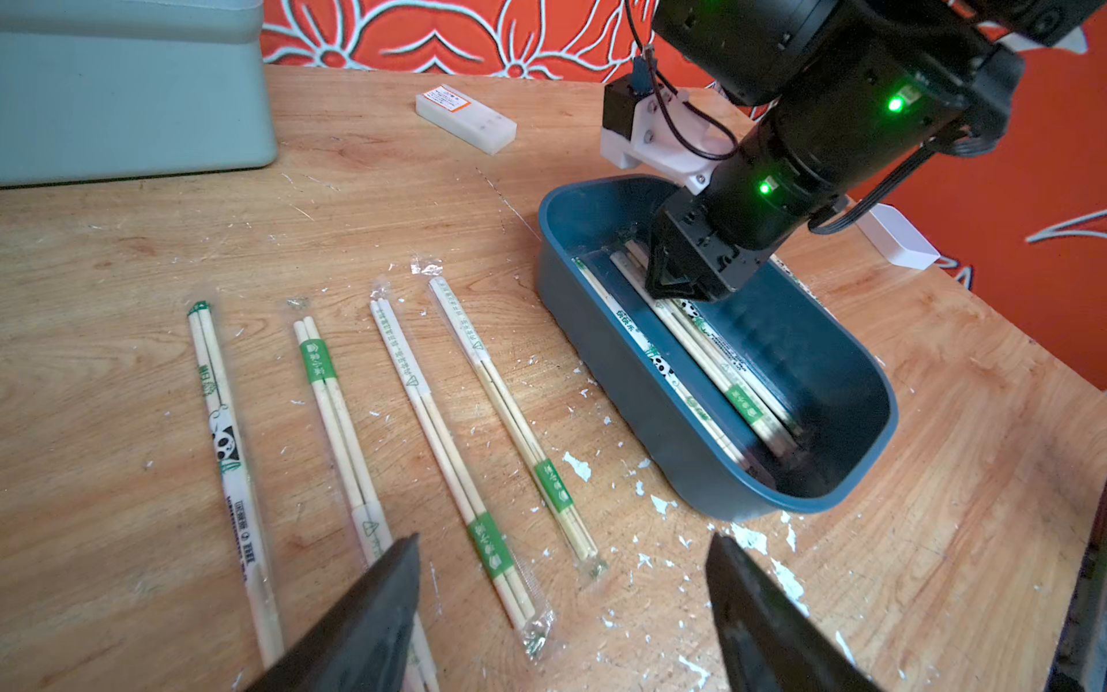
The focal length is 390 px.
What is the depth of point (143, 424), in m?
0.186
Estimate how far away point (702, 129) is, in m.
0.251
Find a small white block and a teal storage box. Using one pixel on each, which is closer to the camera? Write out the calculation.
Small white block: pixel (459, 113), depth ≈ 39.9 cm
Teal storage box: pixel (132, 82), depth ≈ 22.6 cm
Compare the depths: 22.6 < 39.9
Closer to the camera: teal storage box
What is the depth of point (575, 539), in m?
0.204
